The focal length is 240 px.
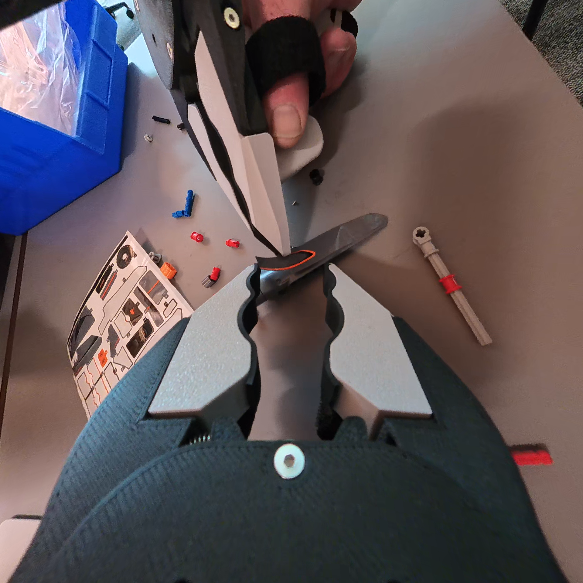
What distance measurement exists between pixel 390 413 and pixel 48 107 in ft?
1.353

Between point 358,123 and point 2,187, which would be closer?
point 358,123

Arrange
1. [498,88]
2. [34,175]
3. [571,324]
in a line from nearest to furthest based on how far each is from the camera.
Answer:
[571,324] < [498,88] < [34,175]

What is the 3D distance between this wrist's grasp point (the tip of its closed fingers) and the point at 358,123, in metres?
0.108

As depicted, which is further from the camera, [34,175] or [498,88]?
[34,175]

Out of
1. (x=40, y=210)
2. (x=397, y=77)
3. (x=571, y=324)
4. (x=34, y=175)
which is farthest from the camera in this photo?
(x=40, y=210)

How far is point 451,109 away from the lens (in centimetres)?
13.9

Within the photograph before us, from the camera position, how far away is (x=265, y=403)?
15.5 cm

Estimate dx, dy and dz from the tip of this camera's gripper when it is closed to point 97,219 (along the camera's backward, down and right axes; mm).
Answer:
(-143, -71, -234)

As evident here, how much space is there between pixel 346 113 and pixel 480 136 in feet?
0.276

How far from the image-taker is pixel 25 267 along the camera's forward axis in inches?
14.31

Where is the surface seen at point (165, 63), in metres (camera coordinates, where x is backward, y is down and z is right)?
(-0.133, -0.124, -0.069)

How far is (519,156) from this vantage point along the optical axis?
121 millimetres

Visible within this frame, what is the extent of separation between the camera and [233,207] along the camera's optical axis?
0.657 feet

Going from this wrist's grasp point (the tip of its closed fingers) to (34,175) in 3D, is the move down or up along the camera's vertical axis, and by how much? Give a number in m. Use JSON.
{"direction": "up", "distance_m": 0.115}

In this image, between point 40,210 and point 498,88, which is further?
point 40,210

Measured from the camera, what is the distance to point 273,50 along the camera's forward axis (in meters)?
0.104

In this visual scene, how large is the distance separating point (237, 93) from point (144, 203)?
0.676ft

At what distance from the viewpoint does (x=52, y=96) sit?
261mm

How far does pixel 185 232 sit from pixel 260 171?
130 mm

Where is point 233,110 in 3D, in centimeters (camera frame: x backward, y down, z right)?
(-10.5, -7.7, -2.5)

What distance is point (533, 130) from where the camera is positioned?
120 mm

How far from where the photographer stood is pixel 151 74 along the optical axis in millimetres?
303

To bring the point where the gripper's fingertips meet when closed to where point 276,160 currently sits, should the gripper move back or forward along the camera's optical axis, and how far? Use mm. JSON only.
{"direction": "back", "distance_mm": 31}

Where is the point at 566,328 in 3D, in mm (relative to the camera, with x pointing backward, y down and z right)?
(-102, 15, 115)

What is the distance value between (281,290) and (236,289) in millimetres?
51
